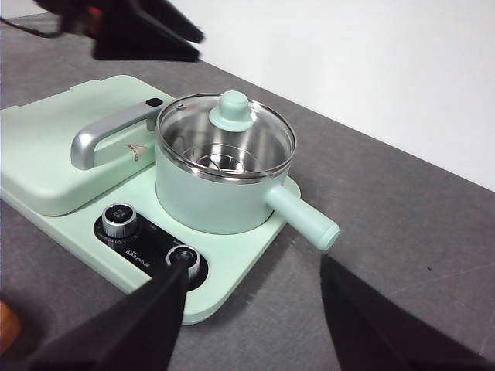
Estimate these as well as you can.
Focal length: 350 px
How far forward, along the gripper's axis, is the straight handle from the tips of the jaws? approx. 8.4 inches
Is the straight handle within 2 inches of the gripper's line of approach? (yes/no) no
